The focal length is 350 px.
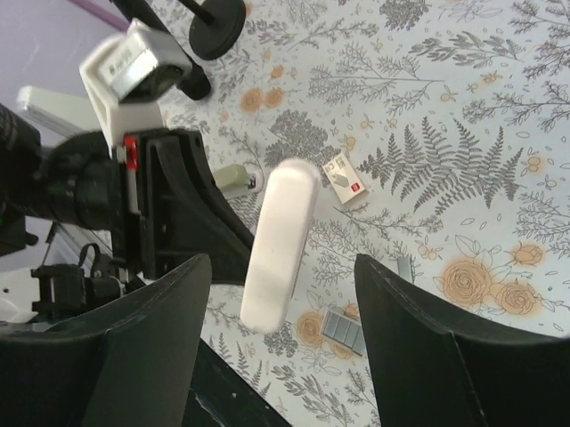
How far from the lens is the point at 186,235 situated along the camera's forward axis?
0.24 meters

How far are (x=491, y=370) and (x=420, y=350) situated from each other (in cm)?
2.7

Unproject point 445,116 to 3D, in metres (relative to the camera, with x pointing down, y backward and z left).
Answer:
(-0.103, -0.356, -0.164)

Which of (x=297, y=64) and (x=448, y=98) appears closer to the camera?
(x=448, y=98)

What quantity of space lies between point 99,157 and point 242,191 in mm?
247

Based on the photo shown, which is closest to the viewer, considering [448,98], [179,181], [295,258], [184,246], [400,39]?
[295,258]

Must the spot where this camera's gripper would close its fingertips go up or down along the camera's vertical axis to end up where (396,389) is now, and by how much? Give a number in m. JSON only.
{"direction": "down", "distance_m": 0.028}

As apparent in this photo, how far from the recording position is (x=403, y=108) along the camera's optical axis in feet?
1.25

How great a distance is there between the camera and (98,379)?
61 mm

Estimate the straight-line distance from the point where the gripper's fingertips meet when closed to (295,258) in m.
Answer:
0.05

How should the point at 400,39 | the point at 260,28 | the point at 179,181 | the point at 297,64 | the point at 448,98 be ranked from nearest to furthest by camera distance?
the point at 179,181 → the point at 448,98 → the point at 400,39 → the point at 297,64 → the point at 260,28

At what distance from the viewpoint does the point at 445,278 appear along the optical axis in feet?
1.09

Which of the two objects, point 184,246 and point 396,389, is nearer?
point 396,389

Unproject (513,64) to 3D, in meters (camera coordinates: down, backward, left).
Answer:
(-0.146, -0.329, -0.217)

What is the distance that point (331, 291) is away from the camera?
394 mm

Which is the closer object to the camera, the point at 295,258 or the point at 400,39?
the point at 295,258

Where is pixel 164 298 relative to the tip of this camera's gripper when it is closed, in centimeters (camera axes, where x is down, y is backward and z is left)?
(0.3, 5.5, 3.1)

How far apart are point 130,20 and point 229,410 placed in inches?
20.50

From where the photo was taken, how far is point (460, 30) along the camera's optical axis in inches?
14.21

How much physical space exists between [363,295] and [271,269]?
76mm

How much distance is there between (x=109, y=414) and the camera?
0.224ft

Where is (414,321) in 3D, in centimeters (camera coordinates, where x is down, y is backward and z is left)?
(2.4, -8.2, -3.0)

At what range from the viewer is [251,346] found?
442mm

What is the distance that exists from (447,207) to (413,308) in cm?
28.6

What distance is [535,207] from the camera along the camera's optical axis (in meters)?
0.30

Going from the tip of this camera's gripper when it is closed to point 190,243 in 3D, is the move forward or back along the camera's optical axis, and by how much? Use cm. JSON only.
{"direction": "forward", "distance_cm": 9.2}

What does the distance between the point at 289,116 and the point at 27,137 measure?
310 mm
